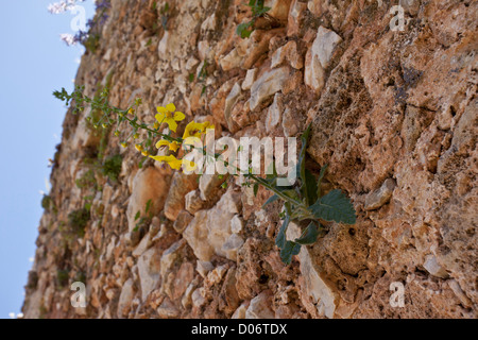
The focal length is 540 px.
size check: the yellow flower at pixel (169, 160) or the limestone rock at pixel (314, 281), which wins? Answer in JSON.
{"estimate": "limestone rock"}
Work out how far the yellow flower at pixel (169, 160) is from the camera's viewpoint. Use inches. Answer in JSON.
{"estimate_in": 27.1}
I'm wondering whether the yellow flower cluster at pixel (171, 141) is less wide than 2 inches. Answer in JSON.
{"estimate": false}
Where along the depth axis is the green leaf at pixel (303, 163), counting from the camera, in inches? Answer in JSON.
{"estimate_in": 27.4}
